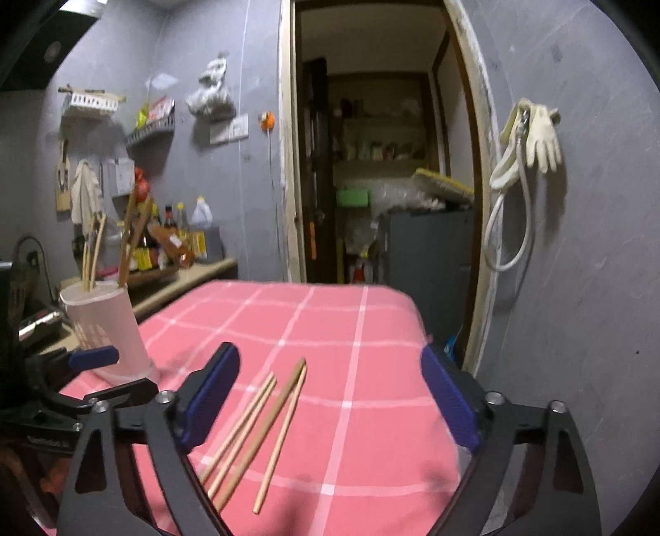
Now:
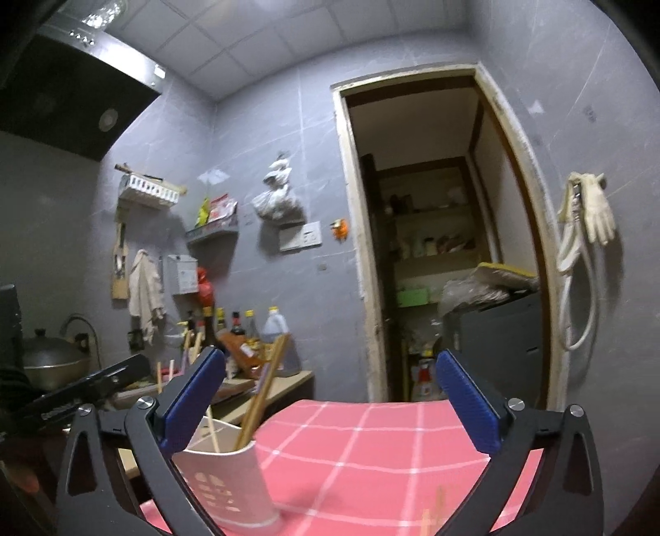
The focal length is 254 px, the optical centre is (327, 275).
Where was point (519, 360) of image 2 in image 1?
[450, 273]
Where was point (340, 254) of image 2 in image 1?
[265, 145]
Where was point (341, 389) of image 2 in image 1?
[263, 277]
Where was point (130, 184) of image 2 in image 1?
[72, 102]
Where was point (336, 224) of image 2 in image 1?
[263, 116]
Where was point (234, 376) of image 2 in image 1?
[164, 267]
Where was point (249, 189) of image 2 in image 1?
[187, 90]
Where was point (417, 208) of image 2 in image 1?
[368, 113]
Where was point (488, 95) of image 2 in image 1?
[452, 16]
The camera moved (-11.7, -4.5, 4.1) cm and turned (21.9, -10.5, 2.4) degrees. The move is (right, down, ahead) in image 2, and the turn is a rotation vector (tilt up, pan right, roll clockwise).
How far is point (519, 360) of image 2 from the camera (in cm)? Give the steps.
Same point in image 1: (450, 273)
Lens distortion: too large to triangulate
Estimated depth ~ 92.0 cm
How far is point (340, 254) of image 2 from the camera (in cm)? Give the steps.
Same point in image 1: (265, 145)
Lens distortion: too large to triangulate
Estimated depth ~ 89.7 cm
